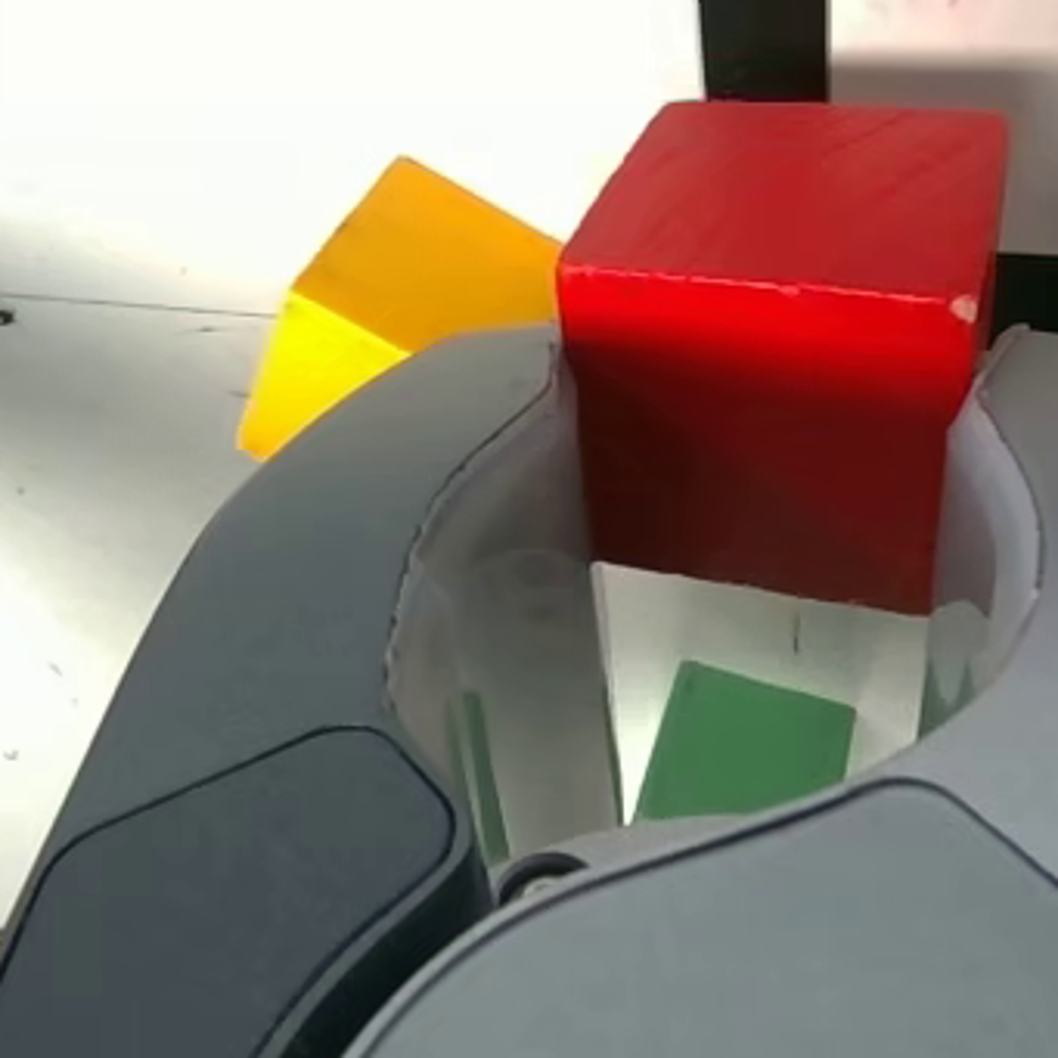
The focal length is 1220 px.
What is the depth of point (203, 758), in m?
0.075
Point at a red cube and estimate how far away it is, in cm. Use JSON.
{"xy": [774, 280], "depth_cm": 10.4}
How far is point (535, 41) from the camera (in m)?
0.178
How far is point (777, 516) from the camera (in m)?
0.117
